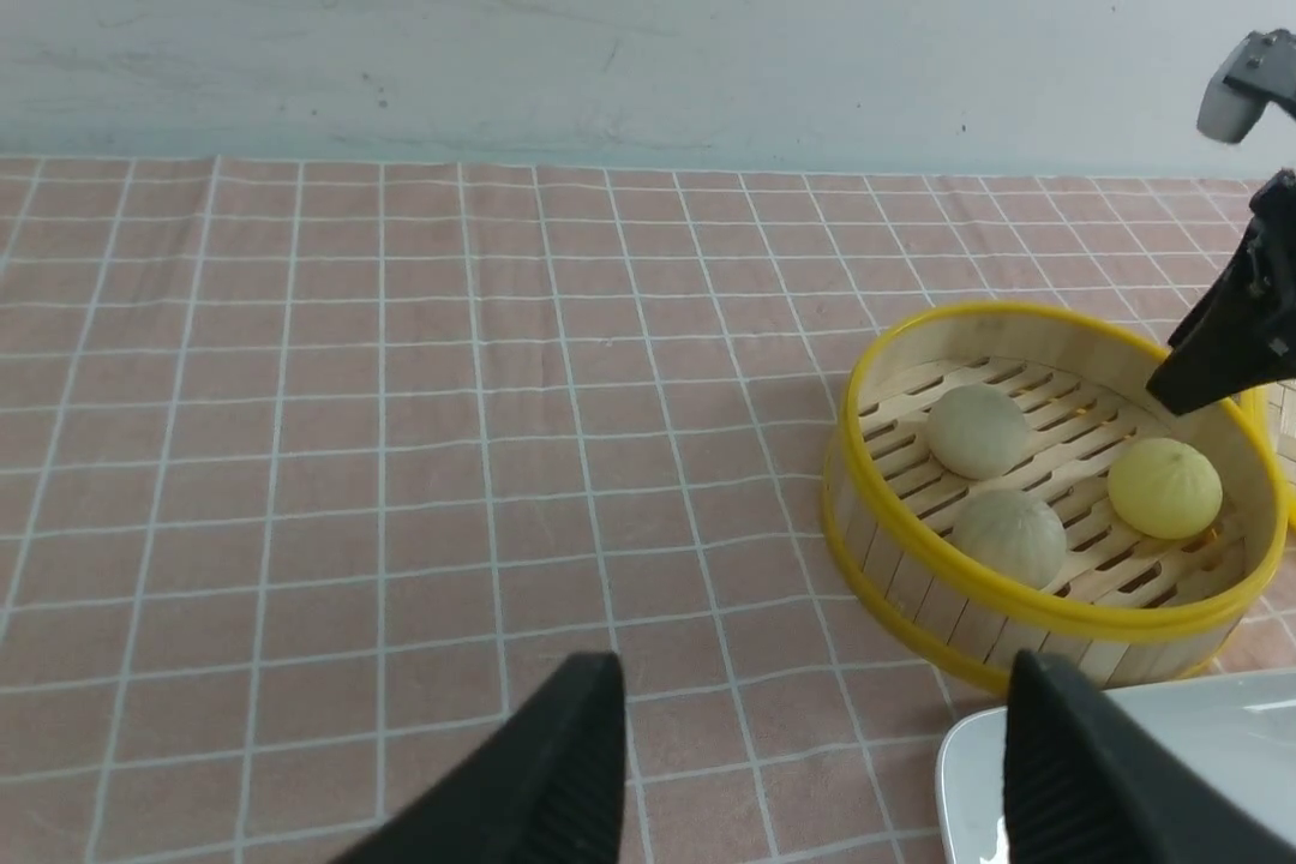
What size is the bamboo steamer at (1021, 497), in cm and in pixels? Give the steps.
Physical size ≈ 20.7 cm
Opposite edges: (837, 431), (1266, 585)
Size in the image = √((1266 − 837)² + (585 − 431)²) = 456 px
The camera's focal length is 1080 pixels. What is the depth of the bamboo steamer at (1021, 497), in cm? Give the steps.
Depth = focal length × physical size / size in the image = 1080 × 20.7 / 456 = 49.0 cm
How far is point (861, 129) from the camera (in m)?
0.802
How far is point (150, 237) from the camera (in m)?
0.619
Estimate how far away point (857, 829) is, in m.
0.440
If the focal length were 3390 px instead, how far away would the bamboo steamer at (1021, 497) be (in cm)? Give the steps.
Depth = focal length × physical size / size in the image = 3390 × 20.7 / 456 = 153.9 cm
